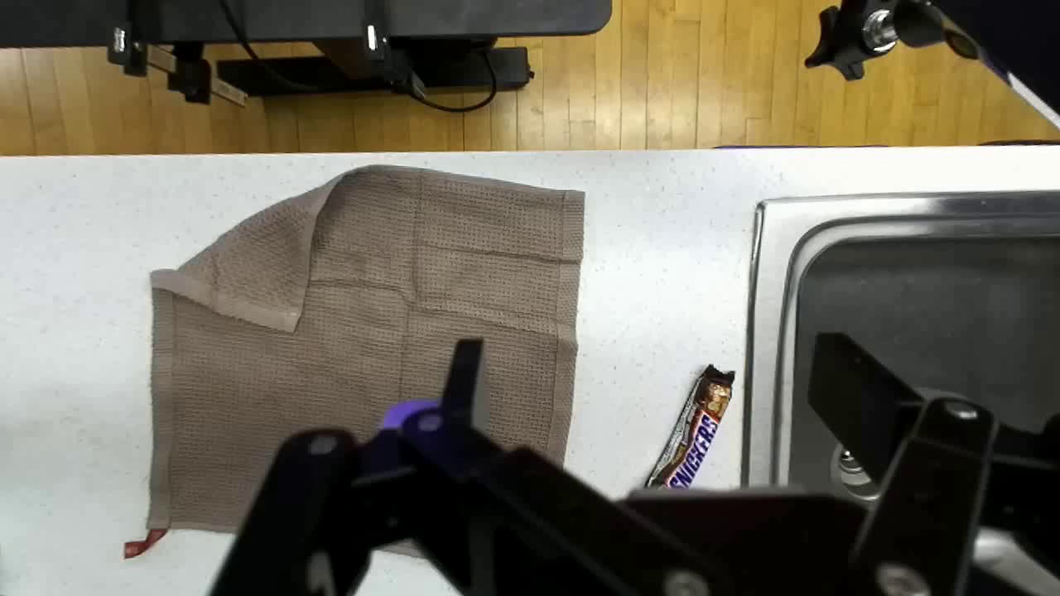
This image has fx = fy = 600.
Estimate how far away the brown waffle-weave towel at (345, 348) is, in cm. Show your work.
Actual span ~ 34.8 cm
Opposite edges: (153, 346), (576, 351)
Span in the image = sqrt((576 - 153)**2 + (351 - 346)**2) = 423 px
Depth = focal length * actual span / span in the image = 600 * 34.8 / 423 = 49.4 cm
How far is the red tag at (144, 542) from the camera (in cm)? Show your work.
Actual span ~ 3.9 cm
Opposite edges: (124, 553), (166, 531)
Span in the image = sqrt((166 - 124)**2 + (553 - 531)**2) = 47 px
Depth = focal length * actual span / span in the image = 600 * 3.9 / 47 = 49.8 cm
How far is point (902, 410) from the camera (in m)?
0.119
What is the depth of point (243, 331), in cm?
50.1
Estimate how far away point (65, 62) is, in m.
1.232
